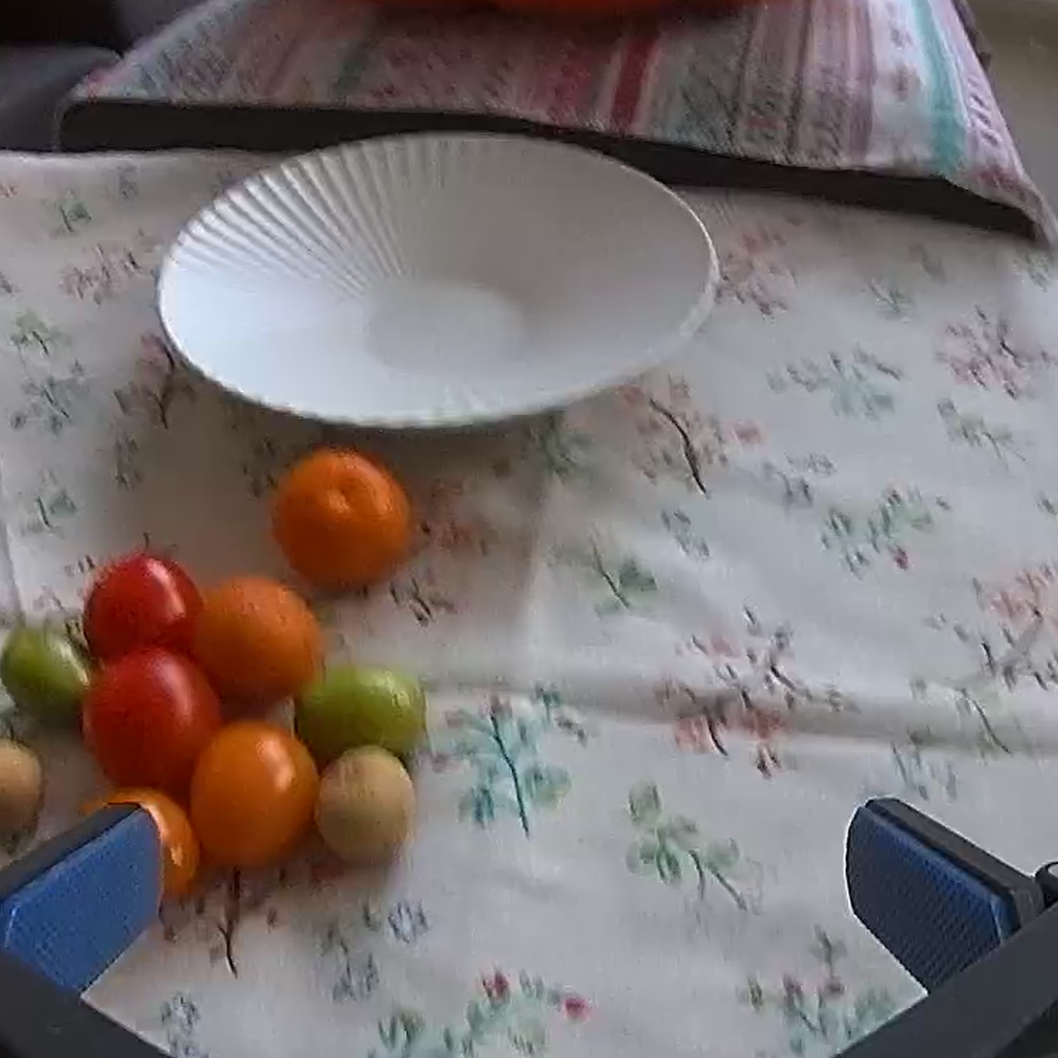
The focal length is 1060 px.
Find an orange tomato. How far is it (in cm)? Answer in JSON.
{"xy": [254, 787], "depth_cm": 25.4}
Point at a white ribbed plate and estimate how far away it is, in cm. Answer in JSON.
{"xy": [412, 278], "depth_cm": 43.9}
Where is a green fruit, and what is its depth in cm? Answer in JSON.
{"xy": [350, 703], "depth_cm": 27.3}
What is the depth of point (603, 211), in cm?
43.2
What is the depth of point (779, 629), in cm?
31.1
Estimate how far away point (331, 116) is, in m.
0.518
